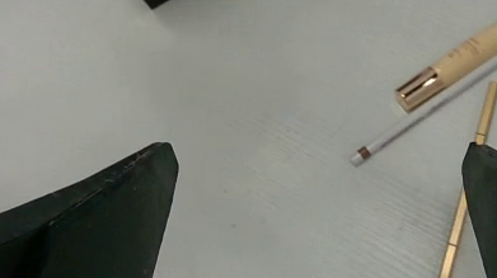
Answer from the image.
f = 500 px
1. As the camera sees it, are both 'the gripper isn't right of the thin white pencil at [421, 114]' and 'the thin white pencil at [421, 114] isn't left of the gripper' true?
yes
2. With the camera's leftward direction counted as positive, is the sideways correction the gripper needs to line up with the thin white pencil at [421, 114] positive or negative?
negative
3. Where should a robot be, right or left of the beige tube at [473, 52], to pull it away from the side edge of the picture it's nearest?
left
